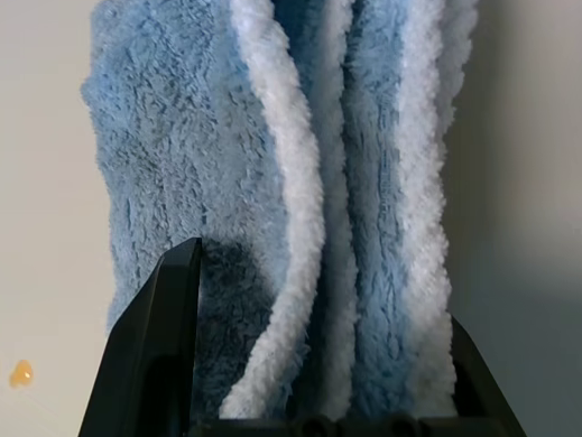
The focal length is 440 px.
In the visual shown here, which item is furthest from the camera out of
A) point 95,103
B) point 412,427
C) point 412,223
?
point 95,103

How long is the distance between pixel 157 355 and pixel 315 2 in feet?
0.295

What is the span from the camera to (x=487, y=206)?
5.16 inches

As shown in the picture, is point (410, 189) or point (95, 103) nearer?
point (410, 189)

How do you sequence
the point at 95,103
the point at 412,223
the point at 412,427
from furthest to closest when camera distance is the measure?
the point at 95,103, the point at 412,223, the point at 412,427

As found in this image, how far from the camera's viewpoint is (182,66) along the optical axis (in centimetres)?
12.2

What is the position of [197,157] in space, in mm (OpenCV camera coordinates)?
(-26, -17, 122)

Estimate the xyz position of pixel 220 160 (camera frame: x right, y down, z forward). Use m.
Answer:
(-0.019, -0.016, 0.119)

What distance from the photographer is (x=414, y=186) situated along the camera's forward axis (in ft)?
0.308

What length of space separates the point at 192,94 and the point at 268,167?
32mm

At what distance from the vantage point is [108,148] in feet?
0.433

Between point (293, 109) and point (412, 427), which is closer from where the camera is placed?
point (412, 427)

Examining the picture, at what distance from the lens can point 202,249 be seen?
12.1cm

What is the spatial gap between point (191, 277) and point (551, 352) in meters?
0.100

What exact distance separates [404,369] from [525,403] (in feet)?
0.189

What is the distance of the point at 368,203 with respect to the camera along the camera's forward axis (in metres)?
0.101

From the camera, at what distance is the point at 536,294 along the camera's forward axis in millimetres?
125

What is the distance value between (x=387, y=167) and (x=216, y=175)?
4.7 centimetres

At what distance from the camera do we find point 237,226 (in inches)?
4.66

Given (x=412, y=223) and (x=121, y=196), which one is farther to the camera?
(x=121, y=196)

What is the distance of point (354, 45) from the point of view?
0.348 ft

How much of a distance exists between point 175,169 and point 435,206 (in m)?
0.072

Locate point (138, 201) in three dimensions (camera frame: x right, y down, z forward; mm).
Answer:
(-46, -5, 131)
